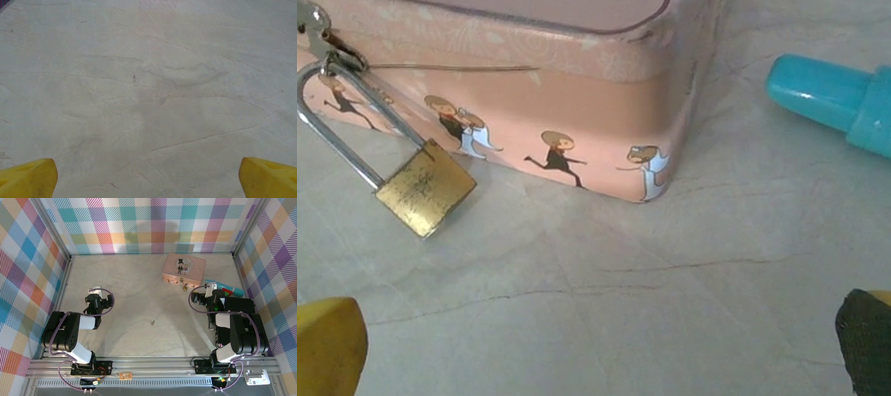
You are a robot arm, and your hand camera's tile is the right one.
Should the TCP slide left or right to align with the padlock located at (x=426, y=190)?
Left
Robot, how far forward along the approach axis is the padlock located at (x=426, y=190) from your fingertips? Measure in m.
0.09 meters
